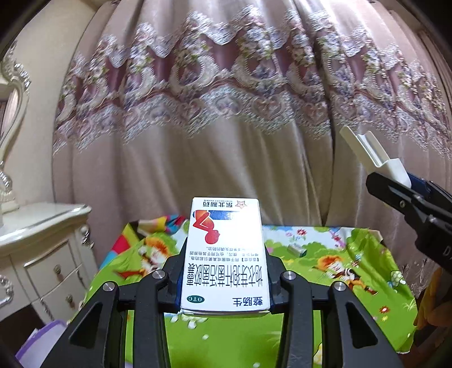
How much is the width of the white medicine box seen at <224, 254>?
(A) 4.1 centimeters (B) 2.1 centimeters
(A)
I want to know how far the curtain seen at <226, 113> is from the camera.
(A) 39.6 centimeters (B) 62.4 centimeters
(B)
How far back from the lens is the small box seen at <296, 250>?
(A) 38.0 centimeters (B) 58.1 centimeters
(B)
